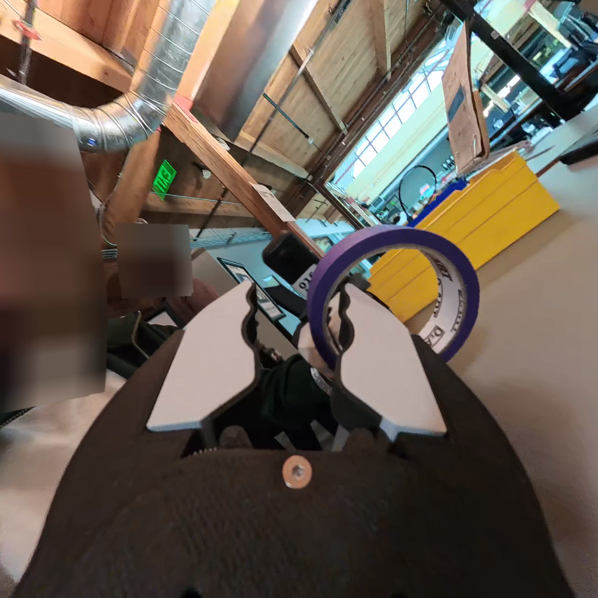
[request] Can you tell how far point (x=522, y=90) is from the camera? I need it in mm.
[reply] Its depth is about 4006 mm.
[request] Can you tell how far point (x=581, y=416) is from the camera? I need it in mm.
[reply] Its depth is about 130 mm.
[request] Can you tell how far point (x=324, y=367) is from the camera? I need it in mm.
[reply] Its depth is about 161 mm.
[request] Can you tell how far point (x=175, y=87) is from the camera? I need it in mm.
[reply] Its depth is about 1756 mm.
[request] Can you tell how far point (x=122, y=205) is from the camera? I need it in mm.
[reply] Its depth is about 2555 mm.
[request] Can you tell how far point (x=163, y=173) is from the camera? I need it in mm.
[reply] Its depth is about 2616 mm.
